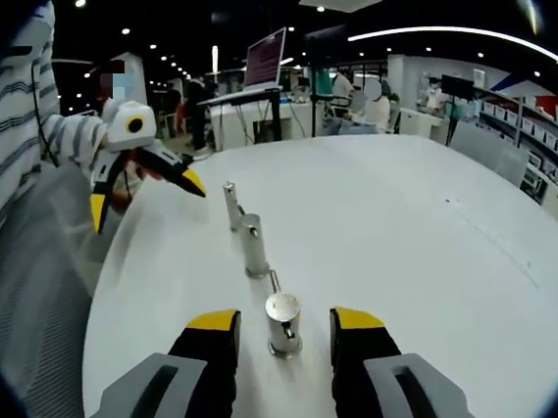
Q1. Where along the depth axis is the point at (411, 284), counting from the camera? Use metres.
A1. 0.17 metres

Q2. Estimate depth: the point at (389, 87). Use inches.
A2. 162 inches

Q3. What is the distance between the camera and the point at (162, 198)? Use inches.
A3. 14 inches

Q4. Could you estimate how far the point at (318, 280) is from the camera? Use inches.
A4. 8 inches

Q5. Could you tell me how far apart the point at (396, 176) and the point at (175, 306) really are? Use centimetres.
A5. 45 centimetres

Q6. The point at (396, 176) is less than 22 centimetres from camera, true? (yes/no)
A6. no

